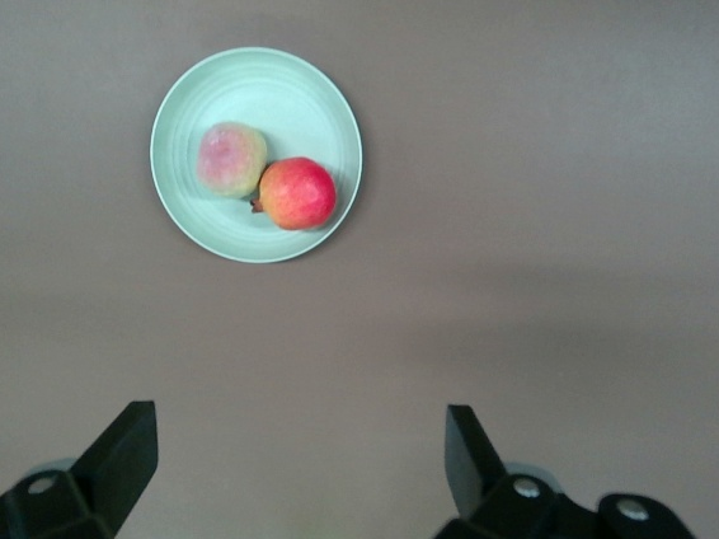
Right now, the red fruit at column 297, row 190 is 34 cm from the gripper tips.
To reach the green plate at column 263, row 88, the hand has to go left.
Relative to the camera, the green plate at column 263, row 88 sits at a depth of 53 cm.
